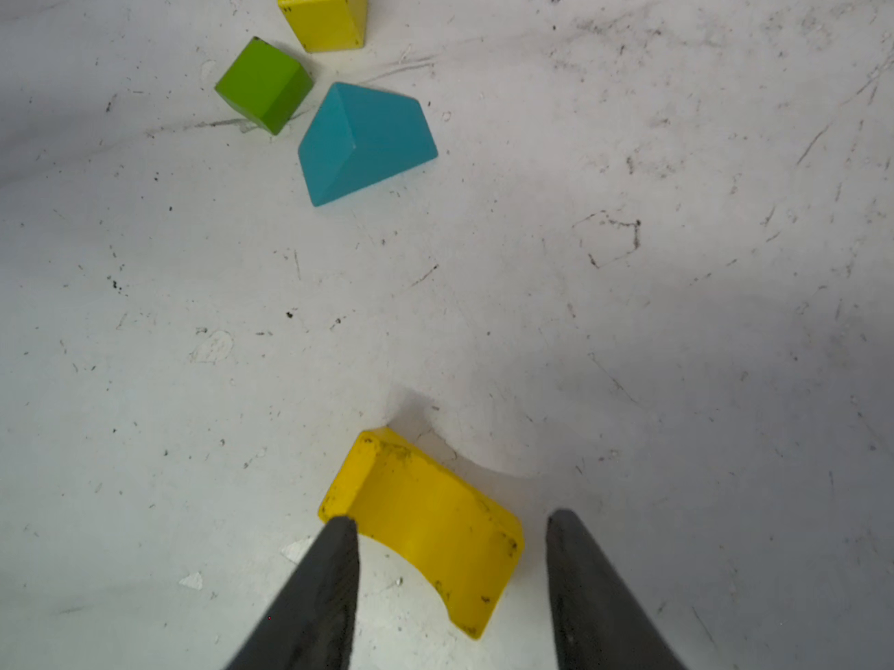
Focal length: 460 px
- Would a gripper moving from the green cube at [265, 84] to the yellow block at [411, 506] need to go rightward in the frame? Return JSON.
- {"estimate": "yes"}
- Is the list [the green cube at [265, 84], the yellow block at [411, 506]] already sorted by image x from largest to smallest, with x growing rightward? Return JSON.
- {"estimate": "no"}
